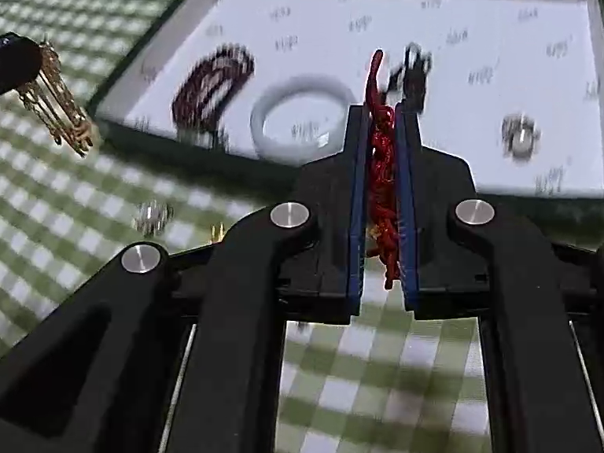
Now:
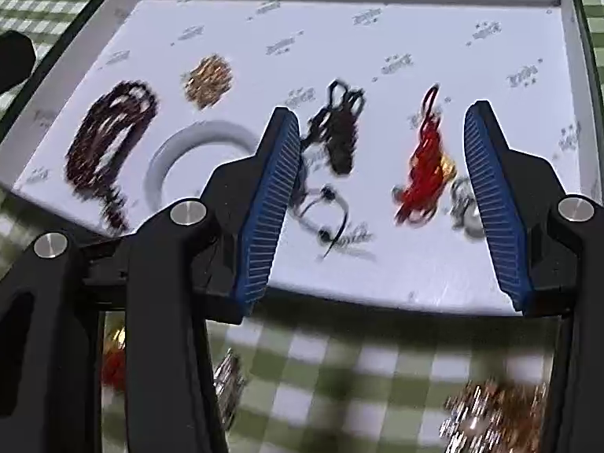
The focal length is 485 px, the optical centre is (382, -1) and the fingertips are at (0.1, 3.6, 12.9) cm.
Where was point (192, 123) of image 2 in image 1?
[287, 77]
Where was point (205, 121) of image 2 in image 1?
[299, 75]
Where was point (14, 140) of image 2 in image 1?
[120, 91]
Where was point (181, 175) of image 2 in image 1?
[281, 119]
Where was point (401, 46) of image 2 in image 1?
[459, 25]
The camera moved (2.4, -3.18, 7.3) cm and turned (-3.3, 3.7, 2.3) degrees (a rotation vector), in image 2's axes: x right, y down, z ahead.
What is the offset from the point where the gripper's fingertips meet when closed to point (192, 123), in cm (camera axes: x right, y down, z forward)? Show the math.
Match in image 1: (287, 77)
Lens distortion: too large to triangulate
Estimated depth ~ 24.6 cm
Right of the camera ~ -10.5 cm
Down from the camera ~ 6.8 cm
Offset = (right, down, depth) - fingertips = (-10.5, 6.8, 24.6) - (0.1, 3.6, 12.9) = (-10.6, 3.2, 11.7) cm
Would the fingertips close on that exact spot? no
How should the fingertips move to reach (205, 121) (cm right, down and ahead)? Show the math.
Match in image 1: (299, 75)
Lens distortion: too large to triangulate
Estimated depth ~ 24.6 cm
Right of the camera ~ -9.6 cm
Down from the camera ~ 6.6 cm
Offset = (right, down, depth) - fingertips = (-9.6, 6.6, 24.6) - (0.1, 3.6, 12.9) = (-9.7, 3.0, 11.7) cm
Would the fingertips close on that exact spot? no
